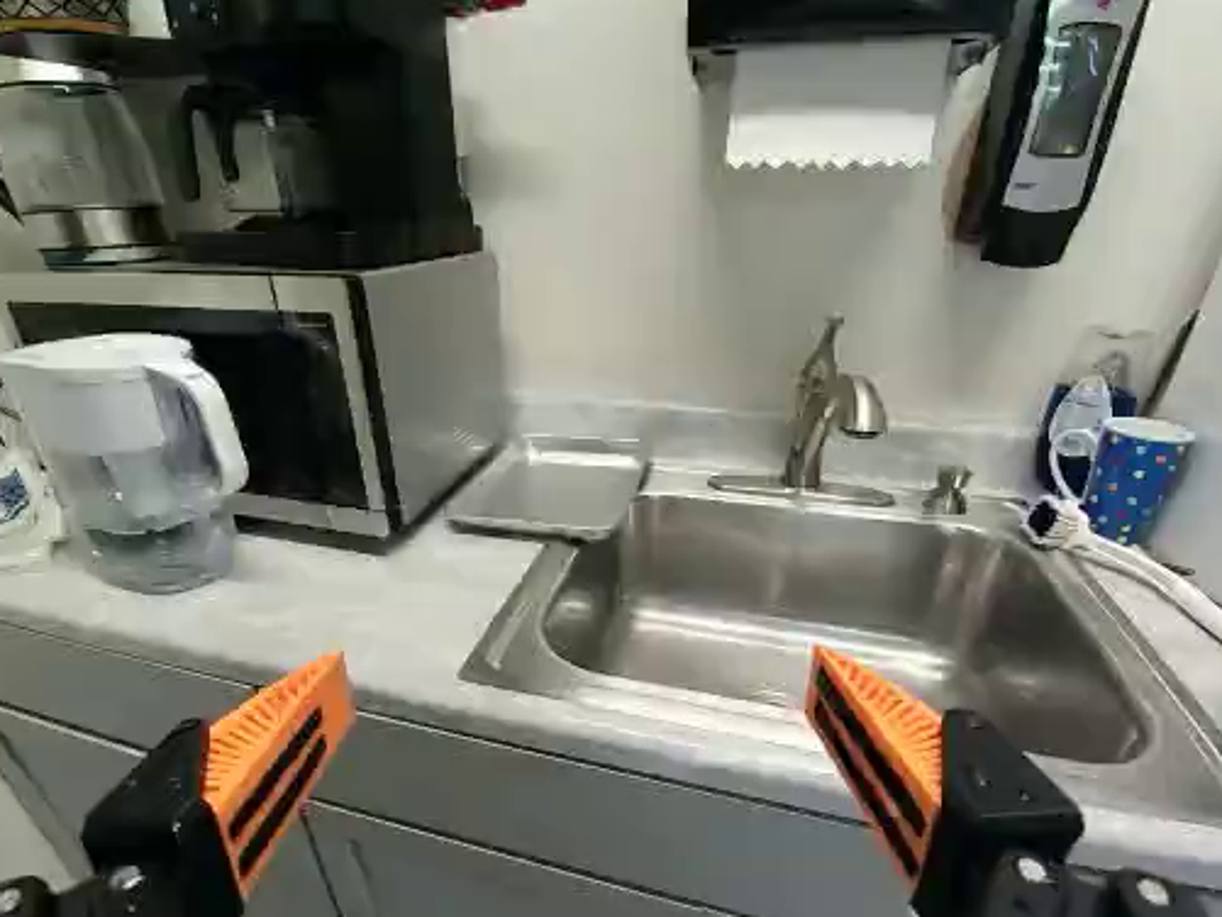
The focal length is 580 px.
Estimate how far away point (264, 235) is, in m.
0.62
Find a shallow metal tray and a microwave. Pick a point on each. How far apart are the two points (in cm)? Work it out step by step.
Shallow metal tray: at (554, 486), depth ≈ 84.8 cm
Microwave: at (359, 376), depth ≈ 59.8 cm
Gap in the image plane ≈ 21.4 cm
Depth gap = 84.8 - 59.8 = 25.0 cm
Straight-line distance = √(gap in the image plane² + depth gap²) = √(21.4² + 25.0²) = 32.9 cm
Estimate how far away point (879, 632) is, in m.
0.83
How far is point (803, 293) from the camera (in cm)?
82.9
